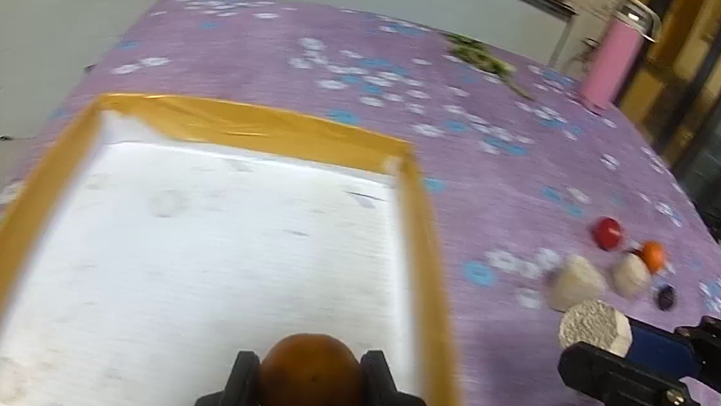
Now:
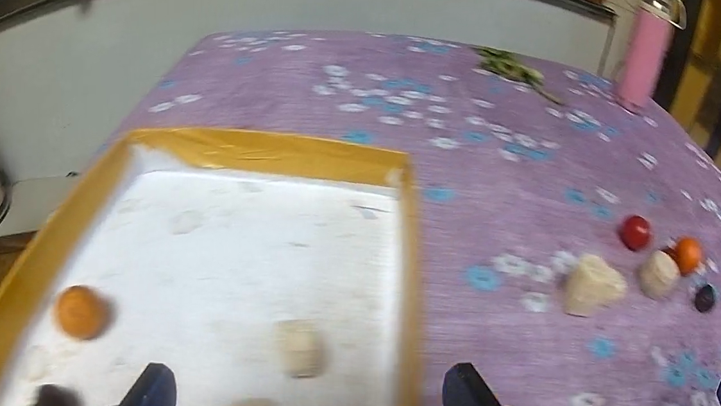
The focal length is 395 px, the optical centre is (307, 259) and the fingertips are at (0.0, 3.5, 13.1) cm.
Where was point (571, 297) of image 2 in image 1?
[561, 295]
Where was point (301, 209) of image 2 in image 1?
[295, 193]
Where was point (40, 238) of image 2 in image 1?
[4, 222]
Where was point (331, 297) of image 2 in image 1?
[339, 292]
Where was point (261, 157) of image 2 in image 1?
[250, 132]
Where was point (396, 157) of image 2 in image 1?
[396, 144]
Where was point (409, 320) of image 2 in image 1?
[429, 319]
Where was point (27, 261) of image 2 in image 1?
out of view
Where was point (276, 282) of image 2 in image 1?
[278, 275]
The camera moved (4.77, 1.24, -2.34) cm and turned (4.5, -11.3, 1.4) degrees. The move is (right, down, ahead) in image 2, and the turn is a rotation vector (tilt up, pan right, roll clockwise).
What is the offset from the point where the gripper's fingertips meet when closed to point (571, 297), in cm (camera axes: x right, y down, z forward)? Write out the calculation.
Same point in image 1: (561, 295)
Lens distortion: noticeable, but triangulation still works here
With the camera's turn undone = (561, 295) rotated by (-4.5, 11.3, -1.4) degrees = (694, 327)
Shift in x = 694 - 571 = 123 px
Pixels from centre = 694 - 307 = 387 px
Depth = (focal length · move right - pixels from centre · move ahead) / shift = (395 · 4.77 - 387 · (-2.34)) / 123 = (1884.15 - (-905.58)) / 123 = 2789.73 / 123 = 22.7 cm
Right of the camera ≈ 18.2 cm
Down from the camera ≈ 2.6 cm
From the fingertips = (right, down, depth) - fingertips = (18.2, 2.6, 22.7) - (0.0, 3.5, 13.1) = (18.2, -0.9, 9.6) cm
Would closing now pinch that exact spot? no
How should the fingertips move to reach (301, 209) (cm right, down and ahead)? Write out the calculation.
Same point in image 1: (295, 193)
Lens distortion: small
With the camera's turn undone = (295, 193) rotated by (-4.5, 11.3, -1.4) degrees = (372, 223)
Shift in x = 372 - 301 = 71 px
Pixels from centre = 372 - 307 = 65 px
Depth = (focal length · move right - pixels from centre · move ahead) / shift = (395 · 4.77 - 65 · (-2.34)) / 71 = (1884.15 - (-152.1)) / 71 = 2036.25 / 71 = 28.7 cm
Right of the camera = (x - centre x) · depth / focal length = (301 - 307) · 28.7 / 395 = -0.4 cm
Down from the camera = (y - centre y) · depth / focal length = (209 - 259) · 28.7 / 395 = -3.6 cm
From the fingertips = (right, down, depth) - fingertips = (-0.4, -3.6, 28.7) - (0.0, 3.5, 13.1) = (-0.4, -7.1, 15.6) cm
Would closing now pinch that exact spot? no
